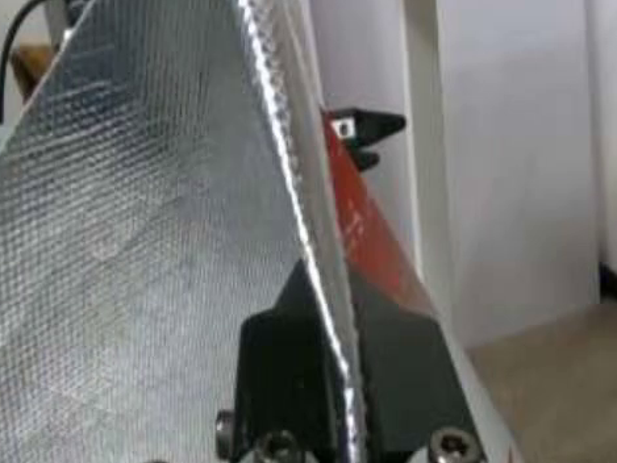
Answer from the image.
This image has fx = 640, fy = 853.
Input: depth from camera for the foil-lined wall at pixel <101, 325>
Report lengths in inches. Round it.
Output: 7
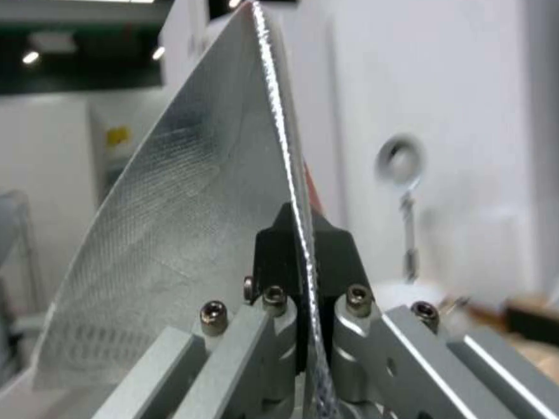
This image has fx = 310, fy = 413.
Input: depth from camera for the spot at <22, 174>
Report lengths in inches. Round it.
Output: 95
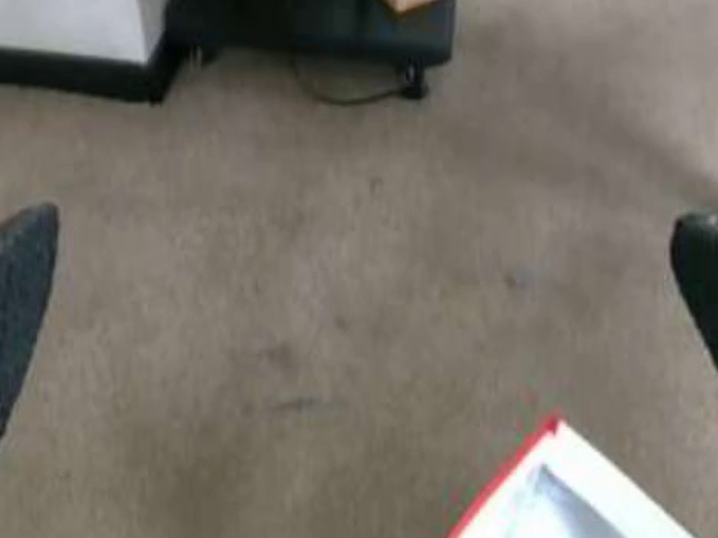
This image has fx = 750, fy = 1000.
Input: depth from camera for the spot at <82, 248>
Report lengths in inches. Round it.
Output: 34
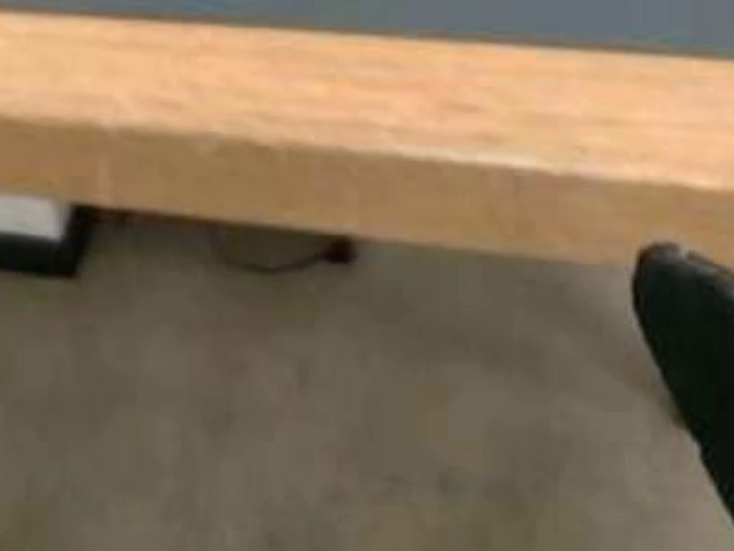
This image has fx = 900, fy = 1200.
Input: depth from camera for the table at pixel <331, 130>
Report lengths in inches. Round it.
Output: 8
